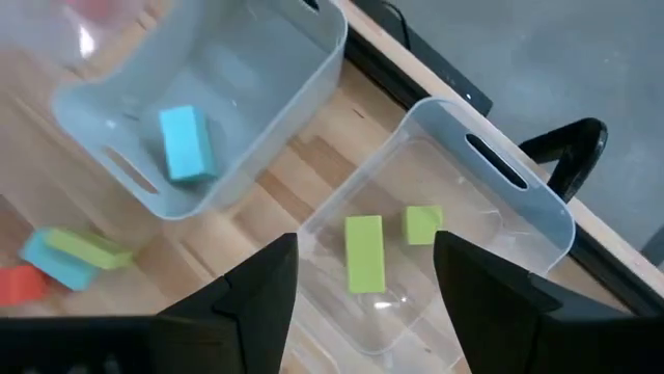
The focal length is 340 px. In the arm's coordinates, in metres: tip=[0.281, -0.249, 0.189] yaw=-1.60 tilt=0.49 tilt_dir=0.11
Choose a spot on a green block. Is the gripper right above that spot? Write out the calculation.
Green block: pixel (365, 256)
Going straight down, the gripper lands at: (366, 235)
Offset right in the image ≈ -0.001 m
Offset up in the image ≈ -0.016 m
Image right, in the arm's axes = (cos(yaw), sin(yaw)) = (cos(-1.60), sin(-1.60)) = (-0.029, -1.000)
Image up, in the arm's axes = (-sin(yaw), cos(yaw)) = (1.000, -0.029)
Move = offset right × image right + offset up × image up = -0.001 × (-0.029, -1.000) + (-0.016) × (1.000, -0.029) = (-0.016, 0.001) m
Target = tip + move = (0.281, -0.249) + (-0.016, 0.001) = (0.265, -0.248) m
Length of the move = √((-0.016)² + 0.001²) = 0.016 m
Lined up (within 0.02 m)? 0.016 < 0.02, so yes
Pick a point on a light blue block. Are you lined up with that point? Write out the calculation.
Light blue block: pixel (73, 271)
Going straight down, the gripper lands at: (366, 235)
Offset right in the image ≈ -0.263 m
Offset up in the image ≈ -0.035 m
Image right, in the arm's axes = (cos(yaw), sin(yaw)) = (cos(-1.60), sin(-1.60)) = (-0.029, -1.000)
Image up, in the arm's axes = (-sin(yaw), cos(yaw)) = (1.000, -0.029)
Move = offset right × image right + offset up × image up = -0.263 × (-0.029, -1.000) + (-0.035) × (1.000, -0.029) = (-0.027, 0.264) m
Target = tip + move = (0.281, -0.249) + (-0.027, 0.264) = (0.254, 0.015) m
Length of the move = √((-0.027)² + 0.264²) = 0.265 m
Lined up (within 0.02 m)? 0.265 ≥ 0.02, so no
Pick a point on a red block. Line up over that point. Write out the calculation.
Red block: pixel (22, 278)
Going straight down, the gripper lands at: (366, 235)
Offset right in the image ≈ -0.298 m
Offset up in the image ≈ -0.041 m
Image right, in the arm's axes = (cos(yaw), sin(yaw)) = (cos(-1.60), sin(-1.60)) = (-0.029, -1.000)
Image up, in the arm's axes = (-sin(yaw), cos(yaw)) = (1.000, -0.029)
Move = offset right × image right + offset up × image up = -0.298 × (-0.029, -1.000) + (-0.041) × (1.000, -0.029) = (-0.032, 0.299) m
Target = tip + move = (0.281, -0.249) + (-0.032, 0.299) = (0.249, 0.050) m
Length of the move = √((-0.032)² + 0.299²) = 0.301 m
Lined up to begin with (within 0.02 m)? 0.301 ≥ 0.02, so no
